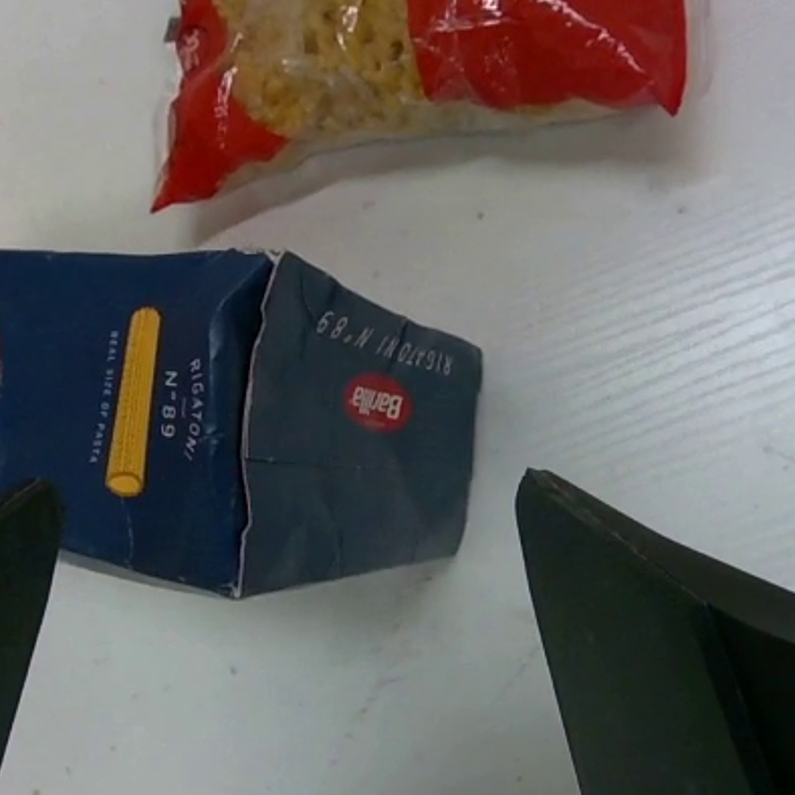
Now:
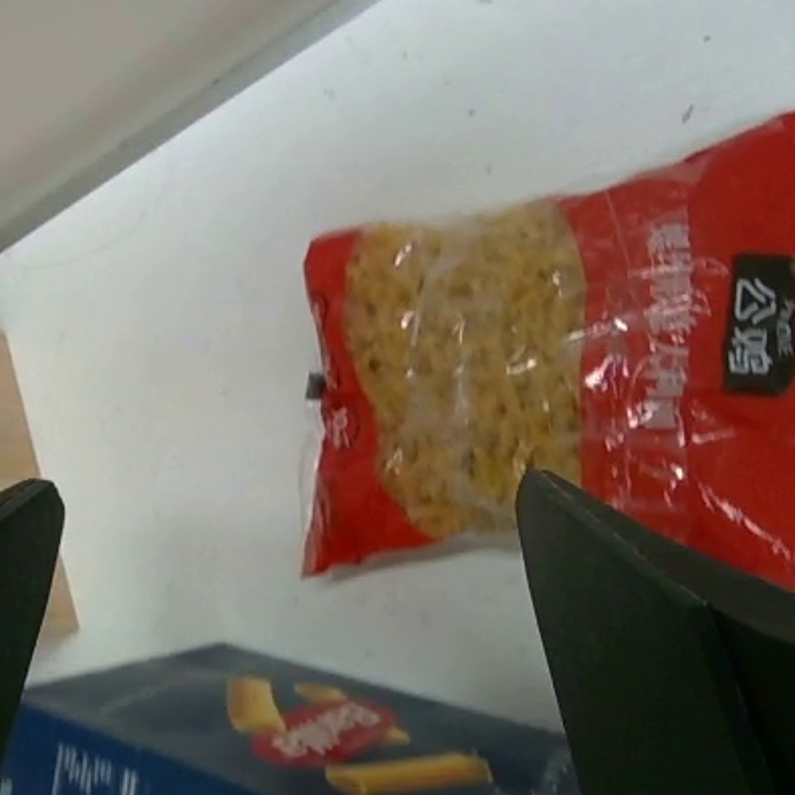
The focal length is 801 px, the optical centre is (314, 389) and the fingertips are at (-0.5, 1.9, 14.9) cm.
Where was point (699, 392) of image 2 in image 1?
out of view
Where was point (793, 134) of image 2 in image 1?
out of view
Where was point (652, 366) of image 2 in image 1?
out of view
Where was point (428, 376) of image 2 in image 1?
out of view
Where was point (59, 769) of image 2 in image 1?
out of view
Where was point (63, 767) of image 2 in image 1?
out of view
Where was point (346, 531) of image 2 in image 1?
[191, 147]
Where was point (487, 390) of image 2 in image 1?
out of view
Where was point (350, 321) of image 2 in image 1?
out of view
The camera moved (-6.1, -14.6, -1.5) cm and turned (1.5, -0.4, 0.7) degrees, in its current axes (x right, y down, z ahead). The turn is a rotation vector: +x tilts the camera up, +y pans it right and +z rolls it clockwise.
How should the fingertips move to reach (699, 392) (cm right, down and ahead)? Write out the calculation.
In image 1: out of view, so can't triangulate
Depth: about 26.0 cm
Right of the camera = (x - centre x) * depth / focal length = (699 - 314) * 26.0 / 801 = 12.5 cm
Down from the camera = (y - centre y) * depth / focal length = (392 - 389) * 26.0 / 801 = 0.1 cm
From the fingertips = (right, down, depth) - fingertips = (12.5, 0.1, 26.0) - (-0.5, 1.9, 14.9) = (13.0, -1.8, 11.1) cm
Would the fingertips close on that exact spot? no
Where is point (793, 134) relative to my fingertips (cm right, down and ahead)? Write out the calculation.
In image 1: out of view, so can't triangulate
Depth: about 27.5 cm
Right of the camera: about 16.7 cm
Down from the camera: about -8.9 cm
From the fingertips = (right, down, depth) - fingertips = (16.7, -8.9, 27.5) - (-0.5, 1.9, 14.9) = (17.2, -10.8, 12.6) cm
Would the fingertips close on that exact spot? no
